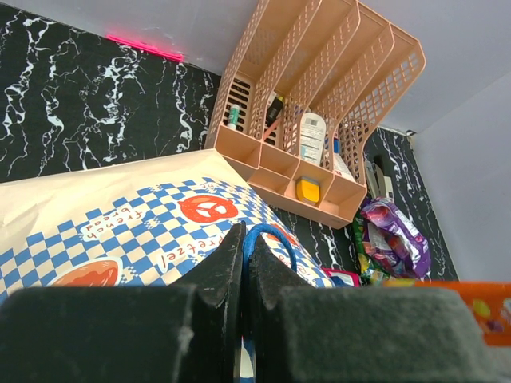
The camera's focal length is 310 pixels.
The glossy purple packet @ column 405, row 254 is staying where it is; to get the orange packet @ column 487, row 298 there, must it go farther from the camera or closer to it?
Farther.
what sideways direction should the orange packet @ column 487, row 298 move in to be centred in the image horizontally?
Left.
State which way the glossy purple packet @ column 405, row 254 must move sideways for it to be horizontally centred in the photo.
Left.
